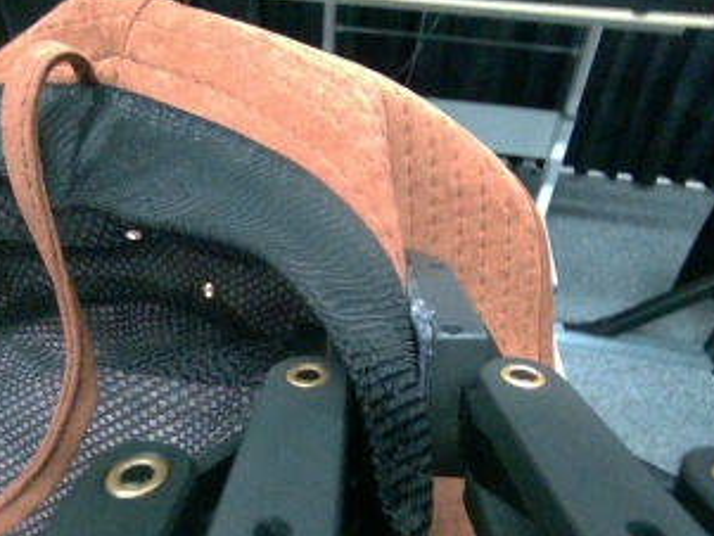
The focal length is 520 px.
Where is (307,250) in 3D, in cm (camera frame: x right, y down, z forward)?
(-0.8, -0.3, 8.5)

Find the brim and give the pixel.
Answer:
[342, 119]

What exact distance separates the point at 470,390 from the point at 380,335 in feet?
0.051

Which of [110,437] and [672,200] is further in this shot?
[672,200]

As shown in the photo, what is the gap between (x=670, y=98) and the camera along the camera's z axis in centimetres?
188.2

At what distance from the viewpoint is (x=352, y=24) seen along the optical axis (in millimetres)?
1628

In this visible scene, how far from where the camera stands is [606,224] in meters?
1.802

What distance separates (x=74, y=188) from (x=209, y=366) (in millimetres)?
50

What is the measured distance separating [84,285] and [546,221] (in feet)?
5.993

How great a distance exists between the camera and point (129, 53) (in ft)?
0.350

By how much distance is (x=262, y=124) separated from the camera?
0.099 meters

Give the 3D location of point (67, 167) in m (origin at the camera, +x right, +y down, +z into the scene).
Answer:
(-0.056, -0.020, 0.097)

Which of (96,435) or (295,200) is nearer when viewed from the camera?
(295,200)

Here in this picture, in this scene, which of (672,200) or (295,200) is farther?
(672,200)

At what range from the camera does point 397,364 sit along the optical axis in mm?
78

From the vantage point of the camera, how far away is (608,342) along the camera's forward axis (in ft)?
4.276

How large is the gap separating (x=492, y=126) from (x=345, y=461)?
5.574 feet

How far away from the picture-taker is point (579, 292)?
4.819 feet
